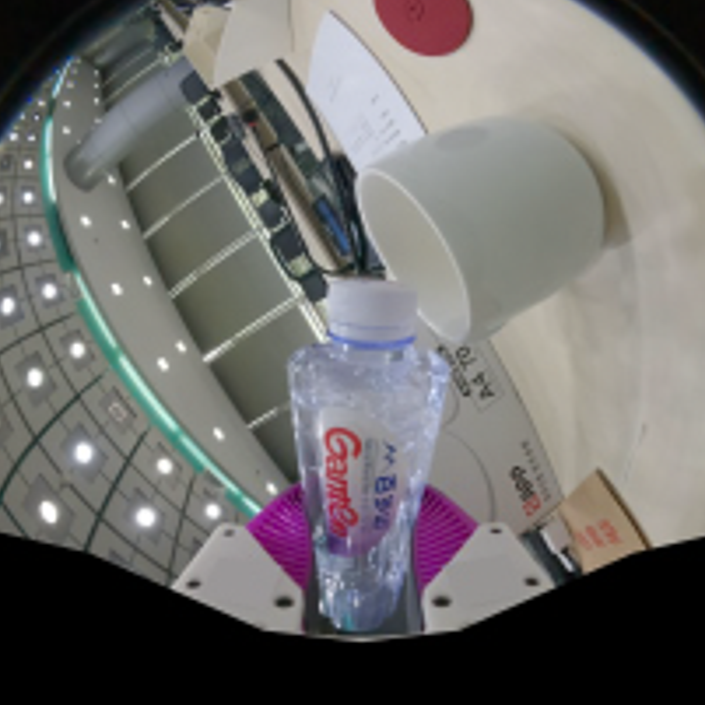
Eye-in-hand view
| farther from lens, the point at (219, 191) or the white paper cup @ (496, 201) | the point at (219, 191) |
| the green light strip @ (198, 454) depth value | 10.6 feet |
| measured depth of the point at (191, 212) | 14.6 feet |
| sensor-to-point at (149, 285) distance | 13.1 feet |
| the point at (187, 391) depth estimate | 12.2 feet |
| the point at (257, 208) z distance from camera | 14.8 feet |
